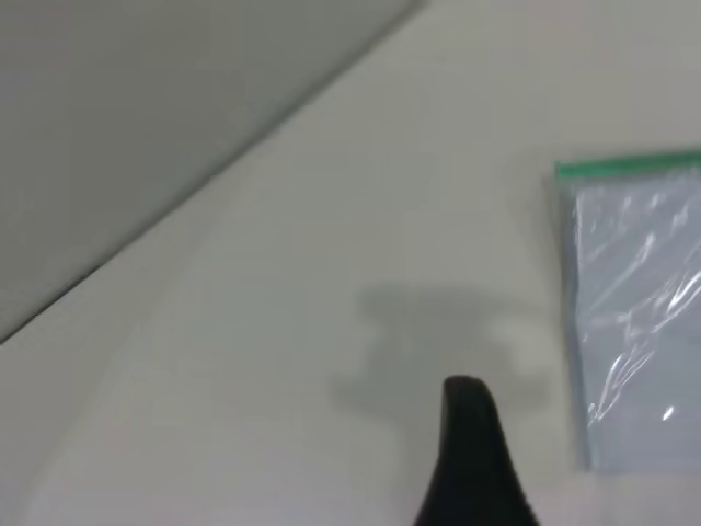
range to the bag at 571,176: 19.8 inches
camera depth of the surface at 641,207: 19.2 inches
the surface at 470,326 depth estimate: 20.2 inches
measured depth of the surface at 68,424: 21.7 inches
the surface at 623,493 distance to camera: 19.3 inches
